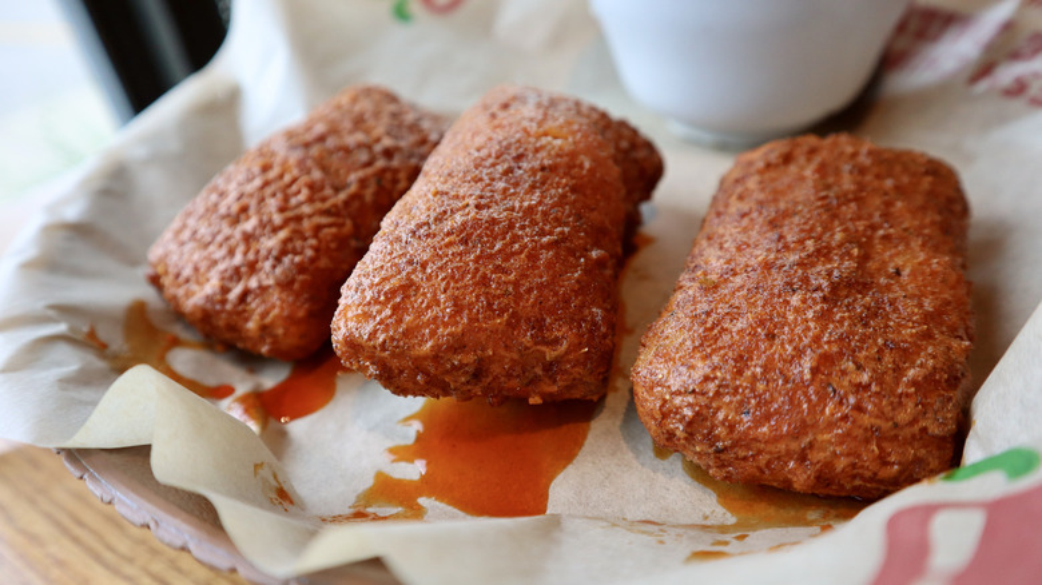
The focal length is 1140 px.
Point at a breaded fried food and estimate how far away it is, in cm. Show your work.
Location: (816, 322)
Edges: (747, 480), (897, 151)
Size in the image = sqrt((897 - 747)**2 + (480 - 151)**2) = 362 px
True size ~ 6.8 cm
Depth = focal length * true size / size in the image = 1140 * 6.8 / 362 = 21.4 cm
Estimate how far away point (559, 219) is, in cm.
23.6
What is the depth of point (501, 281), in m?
0.224
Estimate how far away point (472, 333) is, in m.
0.220
